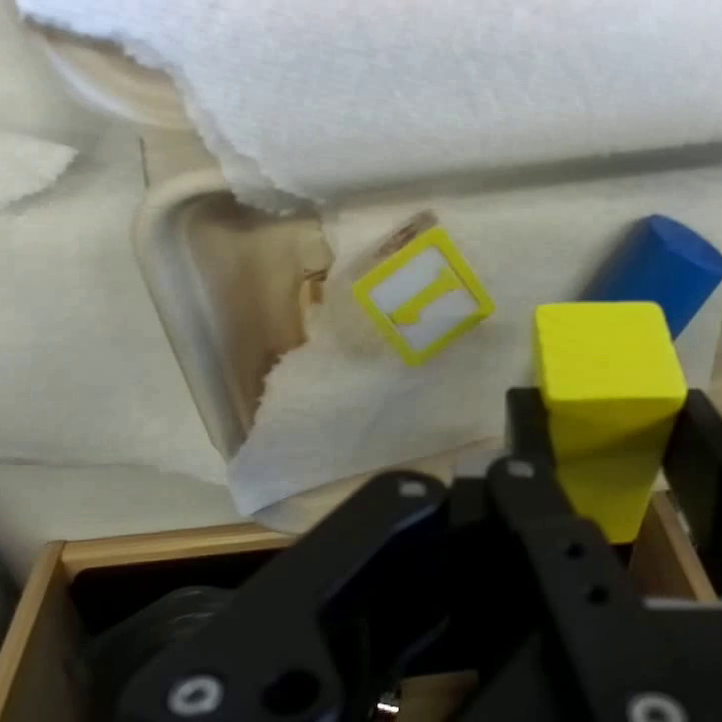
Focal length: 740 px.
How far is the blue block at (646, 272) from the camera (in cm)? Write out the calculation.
True size ≈ 3.2 cm
Edges: (614, 249), (699, 310)
Size in the image = √((699 - 614)² + (310 - 249)²) = 105 px
Distance from the camera = focal length × true size / size in the image = 740 × 3.2 / 105 = 22.6 cm
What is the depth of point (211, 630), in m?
0.089
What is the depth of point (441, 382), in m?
0.248
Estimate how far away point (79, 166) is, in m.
0.203
